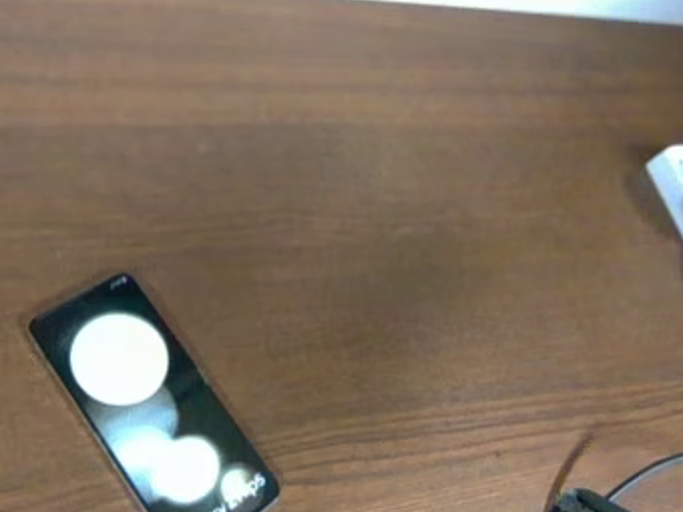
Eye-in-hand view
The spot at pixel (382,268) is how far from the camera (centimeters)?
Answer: 48.1 cm
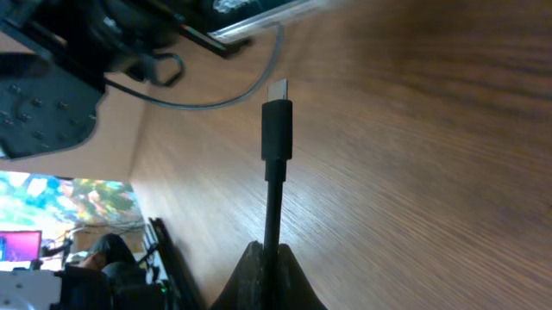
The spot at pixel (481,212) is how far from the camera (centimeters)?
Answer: 14.5 cm
